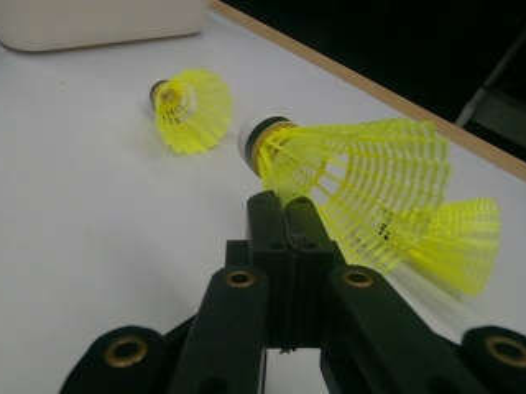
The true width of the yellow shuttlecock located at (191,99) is 6.0 centimetres.
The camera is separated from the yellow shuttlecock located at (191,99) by 28.6 centimetres.
